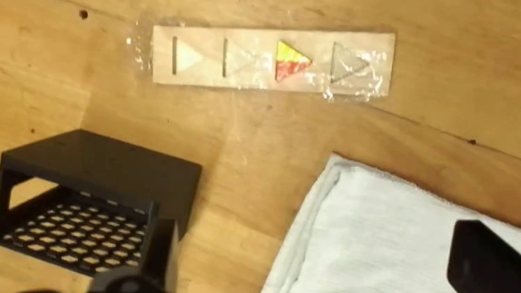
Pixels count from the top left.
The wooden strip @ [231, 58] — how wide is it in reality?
0.052 m
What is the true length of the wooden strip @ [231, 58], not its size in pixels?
0.216 m
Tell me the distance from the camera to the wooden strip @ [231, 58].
0.466 m
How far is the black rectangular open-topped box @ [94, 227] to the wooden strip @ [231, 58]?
0.204 m
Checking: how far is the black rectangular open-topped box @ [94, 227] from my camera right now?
0.485 m
